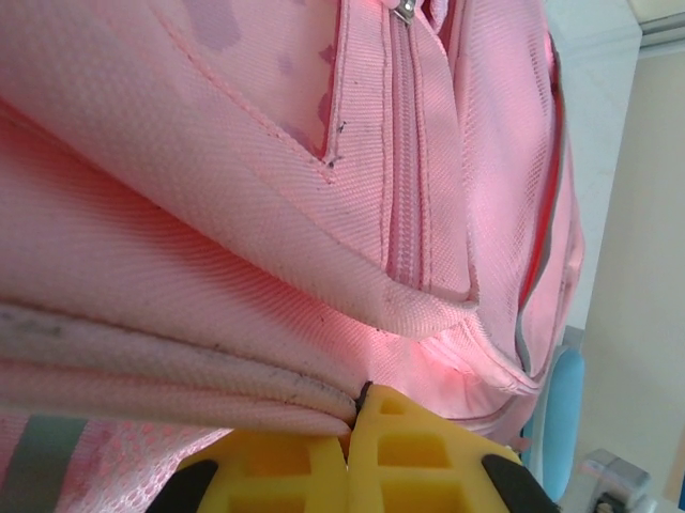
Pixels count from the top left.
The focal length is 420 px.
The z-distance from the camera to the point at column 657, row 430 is 0.564 m.
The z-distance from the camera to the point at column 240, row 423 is 0.065 m.
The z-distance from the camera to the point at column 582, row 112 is 0.485 m.
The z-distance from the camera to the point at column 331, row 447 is 0.067 m.
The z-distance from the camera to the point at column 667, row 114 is 0.595 m.
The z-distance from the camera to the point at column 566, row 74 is 0.443 m.
